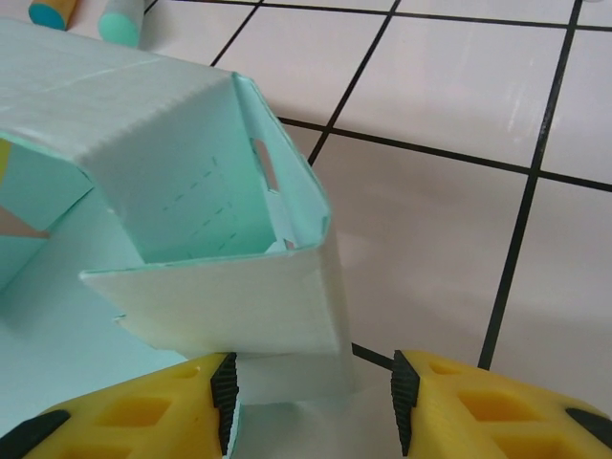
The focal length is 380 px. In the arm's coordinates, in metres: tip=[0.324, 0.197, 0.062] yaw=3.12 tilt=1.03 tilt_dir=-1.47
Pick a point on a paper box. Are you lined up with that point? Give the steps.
Paper box: at (277, 303)
Spot straight below the gripper: (314, 372)
Error right in the picture ≈ 0.000 m
Error up in the picture ≈ 0.006 m
Picture right, in the arm's axes = (cos(yaw), sin(yaw)) = (cos(3.12), sin(3.12)) = (-1.000, 0.022)
Picture up, in the arm's axes = (-sin(yaw), cos(yaw)) = (-0.022, -1.000)
Move = error right * picture right + error up * picture up = 0.000 * (-1.000, 0.022) + 0.006 * (-0.022, -1.000) = (0.000, -0.006) m
New position = tip + move = (0.324, 0.197) + (0.000, -0.006) = (0.324, 0.191) m
Distance to move = sqrt(0.000^2 + (-0.006)^2) = 0.006 m
Lined up (within 0.02 m)? 0.006 < 0.02, so yes
